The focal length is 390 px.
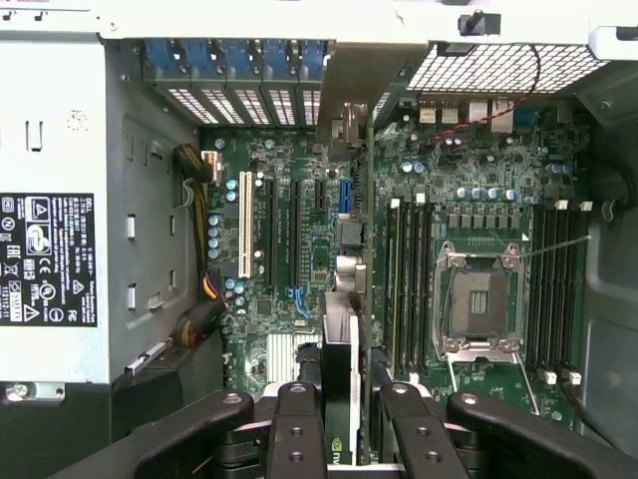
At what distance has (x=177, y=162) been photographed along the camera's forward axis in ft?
0.912

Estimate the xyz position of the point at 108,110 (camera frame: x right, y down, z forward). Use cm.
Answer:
(-10.0, -6.4, 18.5)

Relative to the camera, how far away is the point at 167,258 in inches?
10.40

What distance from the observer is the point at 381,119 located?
0.963ft

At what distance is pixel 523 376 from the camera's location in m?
0.333

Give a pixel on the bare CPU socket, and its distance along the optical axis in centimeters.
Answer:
(479, 300), 33.0 centimeters

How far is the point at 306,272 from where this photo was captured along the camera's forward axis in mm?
330

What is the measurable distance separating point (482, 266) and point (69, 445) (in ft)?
1.001

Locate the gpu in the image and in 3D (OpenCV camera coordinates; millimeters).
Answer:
(344, 329), at (9, 28, 127)

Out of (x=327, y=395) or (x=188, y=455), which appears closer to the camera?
(x=188, y=455)

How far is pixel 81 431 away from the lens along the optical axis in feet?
0.620

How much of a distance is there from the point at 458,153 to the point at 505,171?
43 millimetres

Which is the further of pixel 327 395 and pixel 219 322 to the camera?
pixel 219 322

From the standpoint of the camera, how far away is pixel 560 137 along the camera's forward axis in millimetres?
325

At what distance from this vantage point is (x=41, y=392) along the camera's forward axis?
19.0 centimetres

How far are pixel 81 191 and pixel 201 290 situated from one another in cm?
14.3

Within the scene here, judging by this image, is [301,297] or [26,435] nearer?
[26,435]

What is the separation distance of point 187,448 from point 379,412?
49 millimetres

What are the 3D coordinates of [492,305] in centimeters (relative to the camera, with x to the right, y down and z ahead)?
(14.8, 5.2, 32.9)
